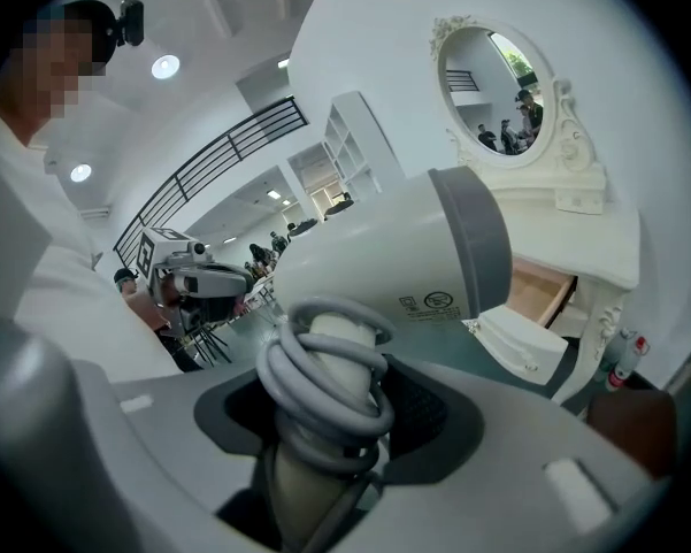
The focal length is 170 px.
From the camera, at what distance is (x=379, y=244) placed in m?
0.089

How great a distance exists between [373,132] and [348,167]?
683 millimetres

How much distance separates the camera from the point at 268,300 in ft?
13.049

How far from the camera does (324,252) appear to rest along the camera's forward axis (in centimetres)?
10.4

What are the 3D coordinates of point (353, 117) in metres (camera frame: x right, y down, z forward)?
(0.084, -1.391, 1.203)

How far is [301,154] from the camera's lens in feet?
10.405

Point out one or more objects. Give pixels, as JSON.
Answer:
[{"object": "handle", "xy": [314, 432]}]

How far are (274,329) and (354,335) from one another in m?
2.720

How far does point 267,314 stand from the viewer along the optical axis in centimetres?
315.5

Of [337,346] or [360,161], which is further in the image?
[360,161]

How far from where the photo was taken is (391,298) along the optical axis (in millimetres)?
95

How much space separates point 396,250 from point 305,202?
3662 mm

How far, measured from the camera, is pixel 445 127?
0.687m

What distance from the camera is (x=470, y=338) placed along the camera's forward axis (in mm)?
389

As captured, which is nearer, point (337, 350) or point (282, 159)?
point (337, 350)

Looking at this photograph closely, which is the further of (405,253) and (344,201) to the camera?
(344,201)

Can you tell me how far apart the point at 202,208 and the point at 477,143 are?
4579 mm

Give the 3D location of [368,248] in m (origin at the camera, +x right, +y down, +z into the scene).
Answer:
(0.012, -0.015, 0.092)
